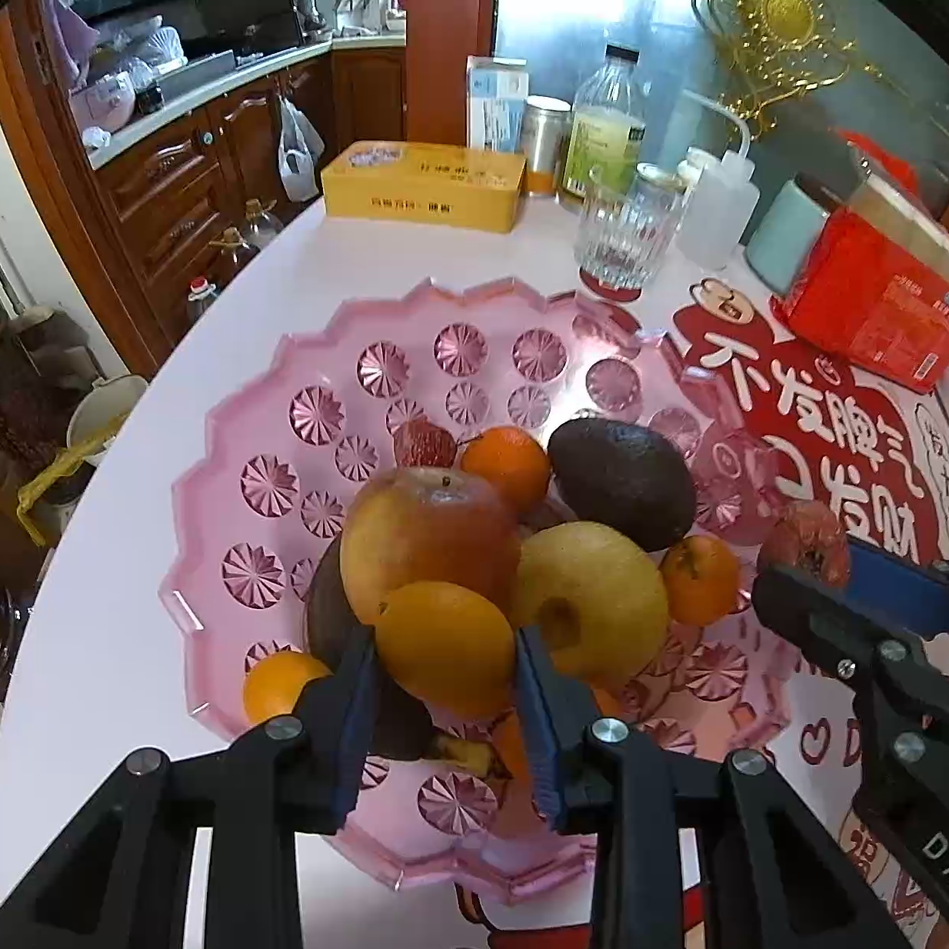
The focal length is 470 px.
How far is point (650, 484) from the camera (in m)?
0.185
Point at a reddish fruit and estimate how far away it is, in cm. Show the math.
Location: (422, 442)
Opposite edges: (393, 442), (456, 442)
Apparent size = 456 − 393 = 63 px
True size ≈ 3.1 cm
Distance = focal length × true size ÷ apparent size = 470 × 3.1 ÷ 63 = 23.1 cm
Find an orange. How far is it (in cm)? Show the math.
Location: (503, 456)
Opposite edges: (477, 437), (546, 492)
Apparent size = √((546 − 477)² + (492 − 437)²) = 88 px
True size ≈ 4.1 cm
Distance = focal length × true size ÷ apparent size = 470 × 4.1 ÷ 88 = 21.9 cm
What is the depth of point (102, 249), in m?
0.681
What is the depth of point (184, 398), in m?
0.280
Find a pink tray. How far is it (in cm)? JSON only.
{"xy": [490, 355], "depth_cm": 24.5}
